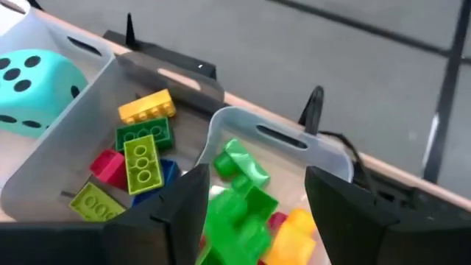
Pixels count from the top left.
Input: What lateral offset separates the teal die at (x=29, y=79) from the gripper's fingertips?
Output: Left 22.8cm.
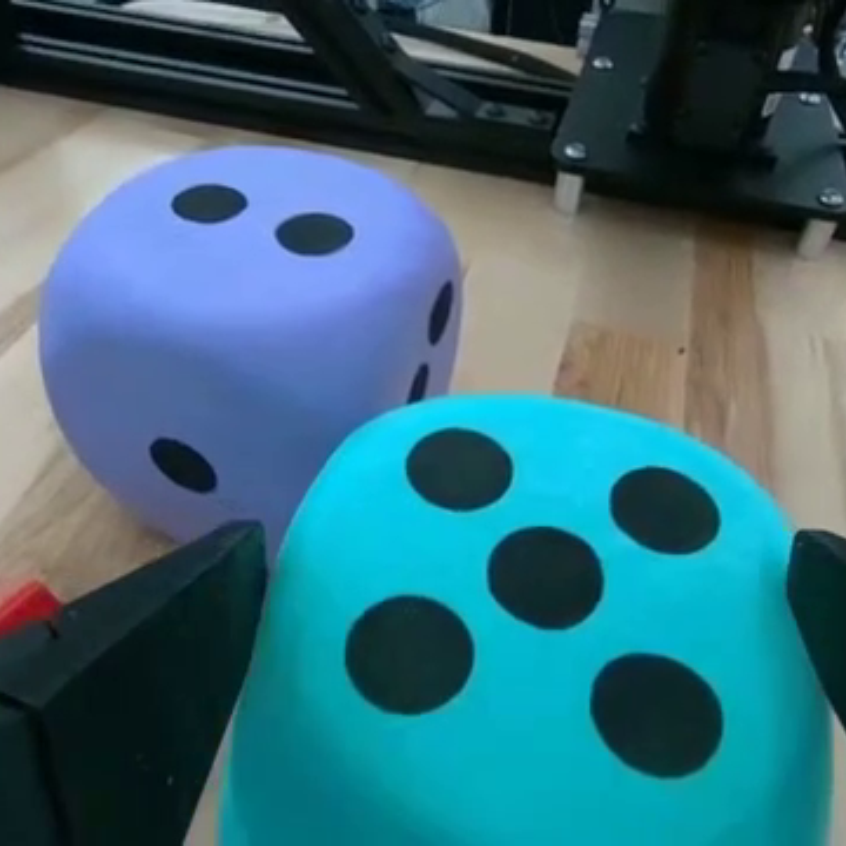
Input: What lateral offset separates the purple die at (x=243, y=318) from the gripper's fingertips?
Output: Left 5.4cm.
